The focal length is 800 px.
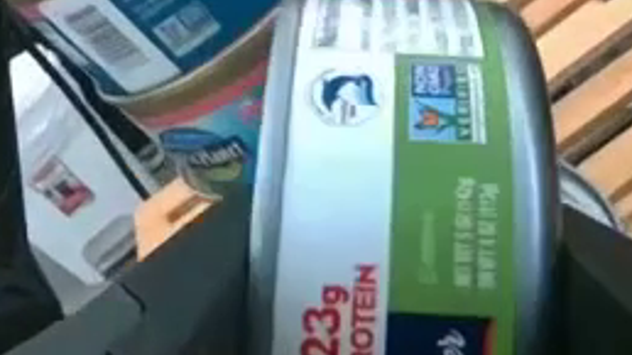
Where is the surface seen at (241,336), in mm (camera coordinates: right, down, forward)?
(-8, 16, 84)

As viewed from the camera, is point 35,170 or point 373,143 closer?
point 373,143

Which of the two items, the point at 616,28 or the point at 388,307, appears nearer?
the point at 388,307

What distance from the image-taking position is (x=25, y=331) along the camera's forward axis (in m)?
0.39

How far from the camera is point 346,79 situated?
90 mm

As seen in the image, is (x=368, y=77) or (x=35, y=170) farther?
(x=35, y=170)

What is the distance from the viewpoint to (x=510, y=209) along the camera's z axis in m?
0.09

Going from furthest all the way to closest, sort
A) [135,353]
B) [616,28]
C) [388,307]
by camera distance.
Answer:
[616,28] → [388,307] → [135,353]

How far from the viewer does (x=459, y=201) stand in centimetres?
8.5

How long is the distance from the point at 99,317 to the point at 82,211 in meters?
1.88

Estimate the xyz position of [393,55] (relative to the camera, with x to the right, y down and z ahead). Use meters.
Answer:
(0.009, -0.015, 0.092)

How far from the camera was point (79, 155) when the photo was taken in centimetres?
180.6

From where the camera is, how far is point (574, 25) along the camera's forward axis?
10.02 inches

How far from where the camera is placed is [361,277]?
0.274 feet

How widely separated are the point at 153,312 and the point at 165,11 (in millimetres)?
125

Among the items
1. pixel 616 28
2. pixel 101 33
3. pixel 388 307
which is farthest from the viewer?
pixel 616 28

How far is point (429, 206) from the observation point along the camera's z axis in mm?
84

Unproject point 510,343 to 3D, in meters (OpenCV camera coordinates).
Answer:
(0.020, 0.017, 0.084)

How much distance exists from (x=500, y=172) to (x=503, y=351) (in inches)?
0.73

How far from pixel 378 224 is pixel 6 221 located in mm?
351

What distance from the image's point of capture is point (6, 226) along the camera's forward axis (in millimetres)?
396

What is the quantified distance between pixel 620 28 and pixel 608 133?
0.123ft
